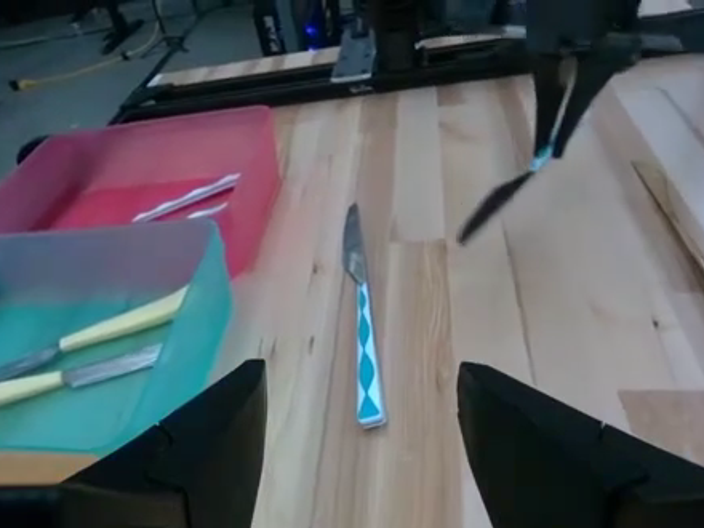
To open up the sideways distance to the silver blade at (96, 373), should the arm shift left or right as seen by the wrist camera?
Answer:
right
Looking at a see-through print of this image from the printed side, is the cream-yellow-handled knife at (154, 312) to the left or right of the blue-and-white diamond-patterned handle at (370, 389)?
Answer:
left
Which way, left or right, is the correct direction to pan the camera to centre the silver blade at (96, 373)?
Answer:
left
Suppose the frame gets spun around a half turn. Would the cream-yellow-handled knife at (154, 312) then be to the right or left of the blue-and-white diamond-patterned handle at (370, 389)?
Answer:
right
